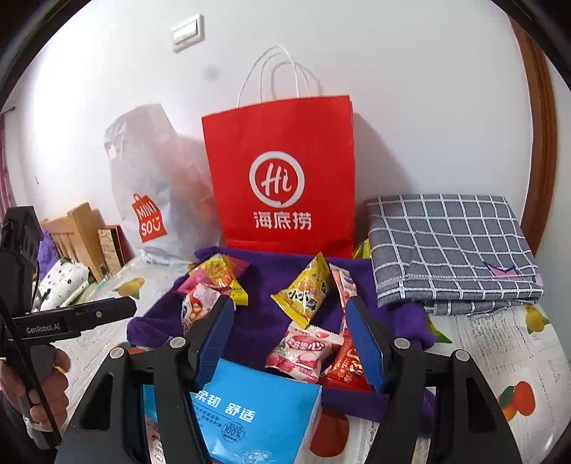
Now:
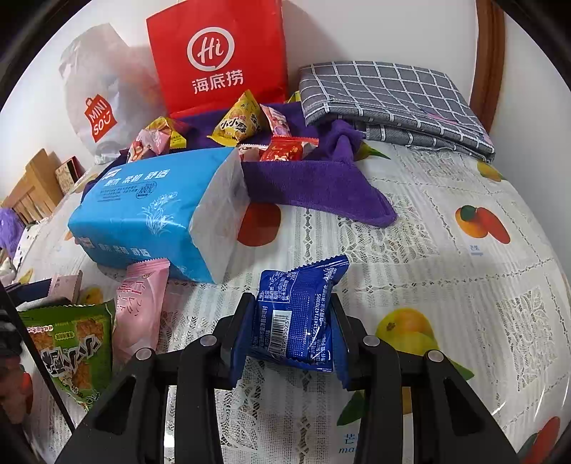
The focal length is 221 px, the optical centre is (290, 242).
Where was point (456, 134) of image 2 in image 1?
[514, 293]
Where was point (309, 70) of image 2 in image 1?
[377, 208]
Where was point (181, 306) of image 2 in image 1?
out of view
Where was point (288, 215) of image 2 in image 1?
[356, 428]
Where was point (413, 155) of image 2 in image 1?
[471, 326]
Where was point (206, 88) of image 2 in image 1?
[269, 225]
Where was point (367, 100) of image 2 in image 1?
[439, 269]
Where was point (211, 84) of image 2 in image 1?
[274, 222]
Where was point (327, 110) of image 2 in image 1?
[402, 295]
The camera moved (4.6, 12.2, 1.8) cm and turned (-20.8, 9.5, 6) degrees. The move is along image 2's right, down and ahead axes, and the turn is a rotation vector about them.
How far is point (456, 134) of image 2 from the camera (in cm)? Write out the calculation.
Same point in image 1: (514, 293)
Lens distortion: too large to triangulate
Depth by eye ≈ 22.5 cm
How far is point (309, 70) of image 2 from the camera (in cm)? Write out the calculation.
Same point in image 1: (377, 208)
Lens distortion: too large to triangulate
Depth by eye ≈ 32.3 cm
